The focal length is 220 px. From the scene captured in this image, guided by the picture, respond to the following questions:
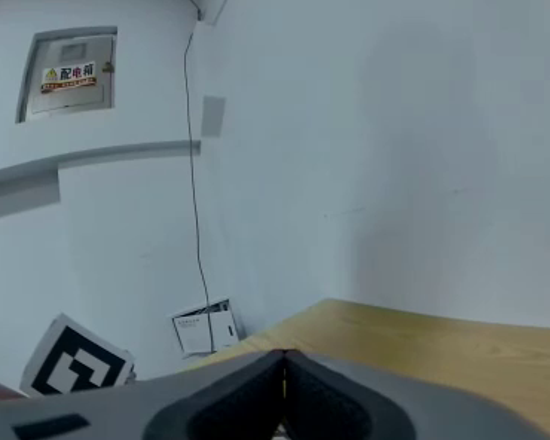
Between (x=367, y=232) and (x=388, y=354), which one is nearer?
(x=388, y=354)

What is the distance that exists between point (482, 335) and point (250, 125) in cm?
91.4

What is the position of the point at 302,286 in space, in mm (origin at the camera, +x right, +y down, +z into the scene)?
(92, 222, 728)

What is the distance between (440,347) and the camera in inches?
11.03

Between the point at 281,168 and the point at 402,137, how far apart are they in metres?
0.396

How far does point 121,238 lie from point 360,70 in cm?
103.4

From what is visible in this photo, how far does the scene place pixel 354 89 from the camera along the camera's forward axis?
1.517 ft

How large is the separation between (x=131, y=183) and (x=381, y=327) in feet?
3.506

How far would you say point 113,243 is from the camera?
848 mm

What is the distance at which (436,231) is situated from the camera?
36.7 cm

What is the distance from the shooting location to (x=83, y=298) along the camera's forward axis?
756 millimetres

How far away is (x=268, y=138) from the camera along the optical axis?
0.757m

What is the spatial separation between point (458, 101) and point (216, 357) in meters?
0.675

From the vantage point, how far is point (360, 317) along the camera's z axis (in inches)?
18.35

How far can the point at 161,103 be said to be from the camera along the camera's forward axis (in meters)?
0.961

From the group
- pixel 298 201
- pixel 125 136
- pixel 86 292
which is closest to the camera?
pixel 298 201

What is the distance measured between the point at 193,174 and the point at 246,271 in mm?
527

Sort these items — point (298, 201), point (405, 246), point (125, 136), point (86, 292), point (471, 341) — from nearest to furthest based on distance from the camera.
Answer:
point (471, 341)
point (405, 246)
point (298, 201)
point (86, 292)
point (125, 136)

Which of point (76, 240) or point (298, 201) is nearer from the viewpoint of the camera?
point (298, 201)

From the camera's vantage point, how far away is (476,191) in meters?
0.299

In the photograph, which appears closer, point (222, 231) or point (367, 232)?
point (367, 232)

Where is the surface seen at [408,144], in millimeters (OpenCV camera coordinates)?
(256, -150, 390)

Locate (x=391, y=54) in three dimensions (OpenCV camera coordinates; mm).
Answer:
(230, -342, 373)
